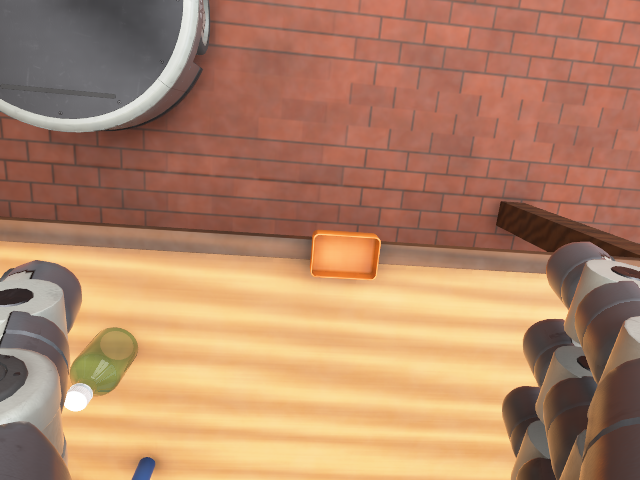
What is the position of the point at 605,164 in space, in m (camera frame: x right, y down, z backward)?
(0.905, -0.239, -1.363)

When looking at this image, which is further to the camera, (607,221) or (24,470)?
(607,221)

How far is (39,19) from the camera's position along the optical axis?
0.915 meters

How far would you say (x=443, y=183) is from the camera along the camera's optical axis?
1343mm

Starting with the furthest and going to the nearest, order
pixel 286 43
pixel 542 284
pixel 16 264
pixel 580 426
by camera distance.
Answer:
pixel 286 43
pixel 542 284
pixel 16 264
pixel 580 426

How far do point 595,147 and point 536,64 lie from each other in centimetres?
33.0

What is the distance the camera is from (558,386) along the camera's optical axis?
124 mm

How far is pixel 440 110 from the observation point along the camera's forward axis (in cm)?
128.2

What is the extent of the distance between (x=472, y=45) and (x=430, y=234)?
1.864 ft

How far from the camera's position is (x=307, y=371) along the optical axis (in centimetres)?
67.1

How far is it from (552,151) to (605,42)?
334mm

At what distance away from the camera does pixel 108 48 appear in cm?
94.0

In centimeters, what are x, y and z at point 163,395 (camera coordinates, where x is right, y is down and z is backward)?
(-24.2, 24.0, -66.5)

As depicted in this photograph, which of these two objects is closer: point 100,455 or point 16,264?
point 16,264

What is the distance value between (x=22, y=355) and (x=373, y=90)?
1.264 m

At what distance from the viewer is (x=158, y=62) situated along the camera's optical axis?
95.4 cm

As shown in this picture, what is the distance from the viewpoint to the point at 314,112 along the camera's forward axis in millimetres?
1258

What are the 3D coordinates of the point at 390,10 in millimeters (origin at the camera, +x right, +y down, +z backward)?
(196, -639, -1198)

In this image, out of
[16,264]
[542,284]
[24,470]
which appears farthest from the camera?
[542,284]

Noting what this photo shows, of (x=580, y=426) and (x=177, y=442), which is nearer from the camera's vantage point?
(x=580, y=426)

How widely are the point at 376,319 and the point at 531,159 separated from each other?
0.970 metres

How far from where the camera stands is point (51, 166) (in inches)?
49.09

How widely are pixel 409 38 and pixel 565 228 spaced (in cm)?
66.7
